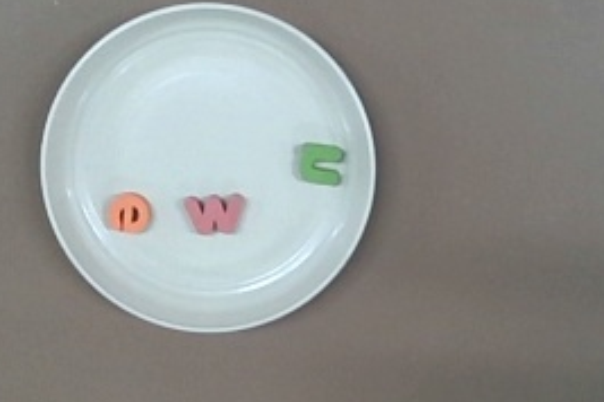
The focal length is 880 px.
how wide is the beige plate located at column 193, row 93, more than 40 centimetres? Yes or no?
no

